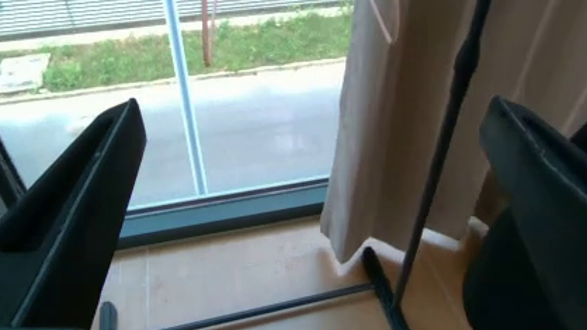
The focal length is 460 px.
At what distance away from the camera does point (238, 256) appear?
138.0 cm

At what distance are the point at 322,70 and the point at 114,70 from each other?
0.548m

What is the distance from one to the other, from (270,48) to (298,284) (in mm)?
656

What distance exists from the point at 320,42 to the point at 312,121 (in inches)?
10.67

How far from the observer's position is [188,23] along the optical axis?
43.26 inches

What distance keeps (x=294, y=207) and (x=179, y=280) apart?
1.326 ft

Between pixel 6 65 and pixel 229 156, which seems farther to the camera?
pixel 229 156

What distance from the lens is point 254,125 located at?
1.365 meters

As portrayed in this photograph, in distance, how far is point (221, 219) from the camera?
1.426 metres

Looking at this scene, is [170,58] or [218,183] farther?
[218,183]

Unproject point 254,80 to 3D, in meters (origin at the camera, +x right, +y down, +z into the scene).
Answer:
(-0.106, -0.232, 1.245)

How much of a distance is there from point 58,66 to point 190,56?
0.323 m

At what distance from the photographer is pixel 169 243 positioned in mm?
1417

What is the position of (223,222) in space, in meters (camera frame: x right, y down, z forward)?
(-0.215, 0.175, 1.428)

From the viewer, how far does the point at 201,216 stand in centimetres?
143.5

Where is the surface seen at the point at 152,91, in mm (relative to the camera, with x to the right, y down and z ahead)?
(-383, -199, 1226)

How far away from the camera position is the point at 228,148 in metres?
1.416

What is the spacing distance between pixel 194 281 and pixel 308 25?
30.62 inches

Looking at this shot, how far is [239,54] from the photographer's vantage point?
117.9 cm

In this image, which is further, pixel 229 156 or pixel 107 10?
pixel 229 156

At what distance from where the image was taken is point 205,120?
132.0 centimetres
